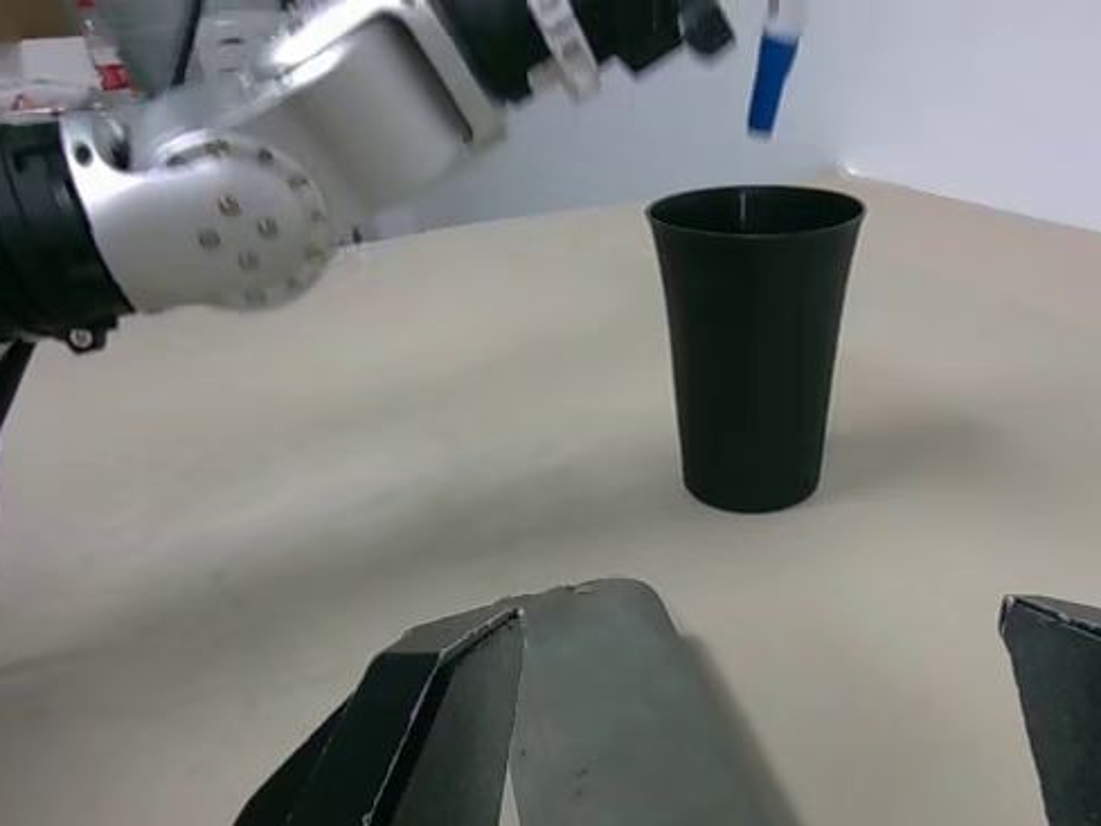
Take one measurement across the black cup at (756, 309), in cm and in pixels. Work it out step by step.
Real size ≈ 12.6 cm
Endpoints: (756, 187), (756, 512)
Apparent size = 512 − 187 = 325 px
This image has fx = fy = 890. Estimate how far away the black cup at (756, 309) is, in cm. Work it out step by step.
Depth = focal length × real size ÷ apparent size = 890 × 12.6 ÷ 325 = 34.5 cm
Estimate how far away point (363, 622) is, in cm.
29.9
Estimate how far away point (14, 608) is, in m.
0.311
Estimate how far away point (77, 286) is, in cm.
24.2
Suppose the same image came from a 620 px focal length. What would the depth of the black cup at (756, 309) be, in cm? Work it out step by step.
Depth = focal length × real size ÷ apparent size = 620 × 12.6 ÷ 325 = 24.0 cm
